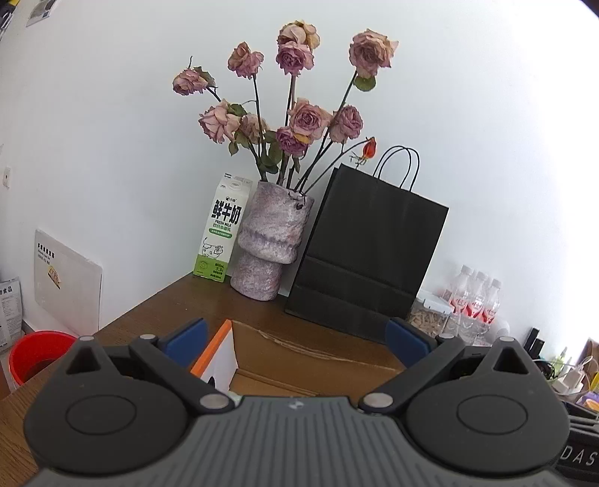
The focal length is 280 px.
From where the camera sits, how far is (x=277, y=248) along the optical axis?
1.834ft

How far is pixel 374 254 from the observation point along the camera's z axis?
559 mm

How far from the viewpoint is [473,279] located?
63.1cm

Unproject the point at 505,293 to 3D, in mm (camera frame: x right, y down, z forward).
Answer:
(619, 127, 655)

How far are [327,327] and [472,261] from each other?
1.436 feet

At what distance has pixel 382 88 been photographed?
0.599 metres

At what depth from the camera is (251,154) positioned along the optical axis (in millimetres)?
649

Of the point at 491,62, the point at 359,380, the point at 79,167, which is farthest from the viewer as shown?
the point at 79,167

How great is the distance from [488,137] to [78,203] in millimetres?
1259

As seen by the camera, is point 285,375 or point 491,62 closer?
point 285,375

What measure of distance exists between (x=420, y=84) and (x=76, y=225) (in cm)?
112.0

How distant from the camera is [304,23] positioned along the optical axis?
1.250ft

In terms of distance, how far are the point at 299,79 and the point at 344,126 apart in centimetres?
27.5

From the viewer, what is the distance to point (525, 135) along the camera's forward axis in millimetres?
578

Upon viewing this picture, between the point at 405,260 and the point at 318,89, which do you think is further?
the point at 318,89

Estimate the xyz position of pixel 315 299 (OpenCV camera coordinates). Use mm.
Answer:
(38, 101, 573)

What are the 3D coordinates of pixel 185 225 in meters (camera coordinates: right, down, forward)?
(-0.291, -0.064, 0.686)

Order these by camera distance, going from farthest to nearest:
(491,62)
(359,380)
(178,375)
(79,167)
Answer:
(79,167) > (491,62) > (359,380) > (178,375)

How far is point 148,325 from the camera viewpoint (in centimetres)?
35.3

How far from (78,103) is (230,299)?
88.6 centimetres

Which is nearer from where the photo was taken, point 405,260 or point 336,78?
point 405,260

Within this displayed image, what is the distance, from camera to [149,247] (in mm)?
703

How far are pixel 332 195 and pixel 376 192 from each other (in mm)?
94
